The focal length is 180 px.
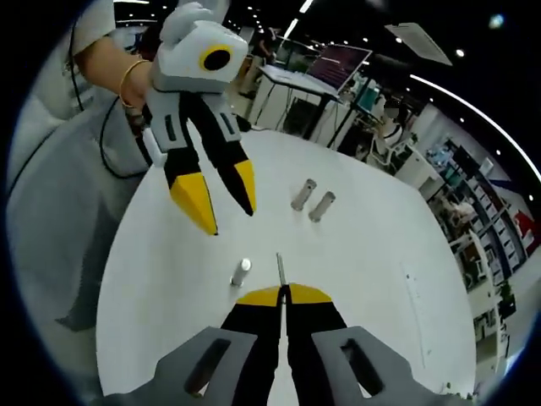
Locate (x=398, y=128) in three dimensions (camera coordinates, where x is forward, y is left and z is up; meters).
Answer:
(1.599, -1.375, 0.897)

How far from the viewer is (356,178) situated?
0.536 m

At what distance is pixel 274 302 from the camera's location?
83 millimetres

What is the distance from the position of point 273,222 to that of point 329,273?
12.7 cm

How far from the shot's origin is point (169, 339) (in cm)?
13.0

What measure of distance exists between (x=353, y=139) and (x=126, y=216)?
241.5 cm

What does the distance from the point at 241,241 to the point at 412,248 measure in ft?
1.575

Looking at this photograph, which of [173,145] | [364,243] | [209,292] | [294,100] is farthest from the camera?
[294,100]

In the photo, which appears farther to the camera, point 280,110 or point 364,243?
point 280,110

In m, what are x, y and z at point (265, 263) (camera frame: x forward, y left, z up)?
(0.245, 0.020, -0.080)

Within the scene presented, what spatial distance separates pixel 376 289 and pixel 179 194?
346 mm

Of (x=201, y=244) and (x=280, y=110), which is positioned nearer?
(x=201, y=244)

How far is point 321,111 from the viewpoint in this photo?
76.3 cm

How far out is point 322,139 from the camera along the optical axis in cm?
200.1

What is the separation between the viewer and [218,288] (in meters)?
0.199

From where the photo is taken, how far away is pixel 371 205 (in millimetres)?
464

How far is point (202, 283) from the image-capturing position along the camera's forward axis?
0.194 meters

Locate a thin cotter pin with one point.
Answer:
(280, 269)
